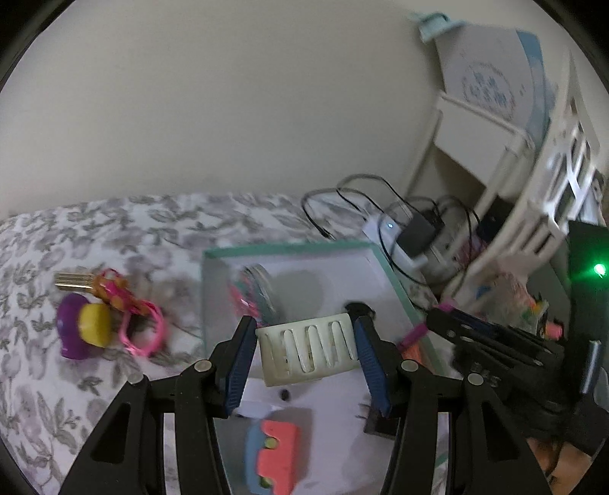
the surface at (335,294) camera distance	28.2 centimetres.
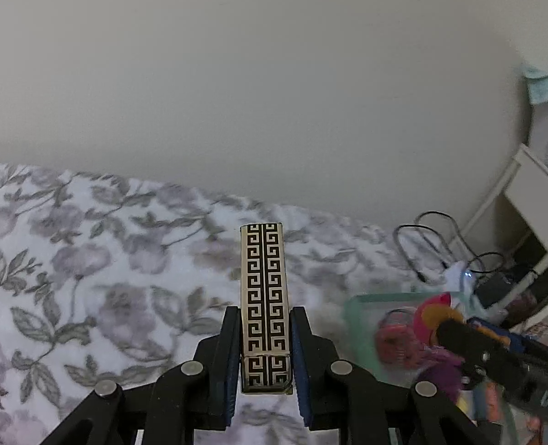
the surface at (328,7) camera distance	27.8 centimetres.
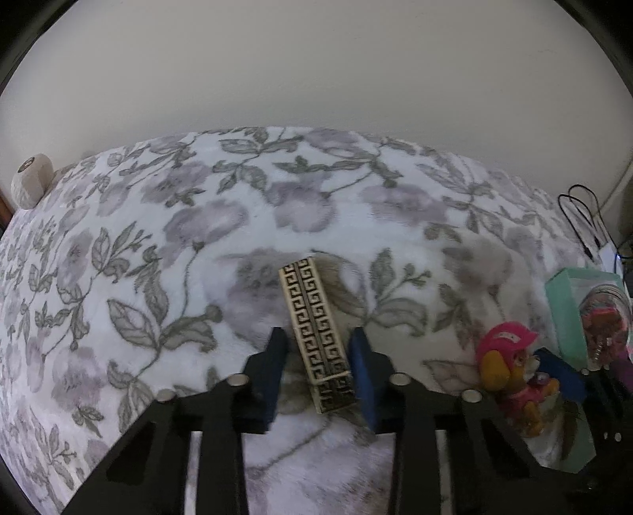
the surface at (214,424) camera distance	5.6 centimetres.
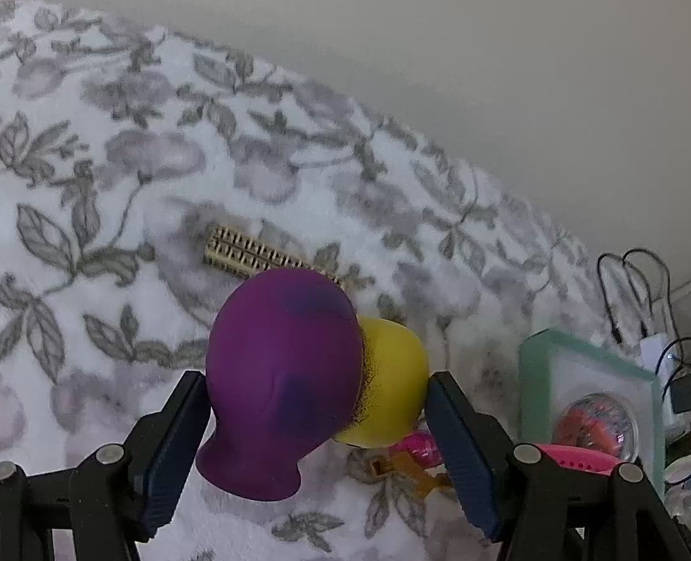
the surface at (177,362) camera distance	17.5 centimetres.
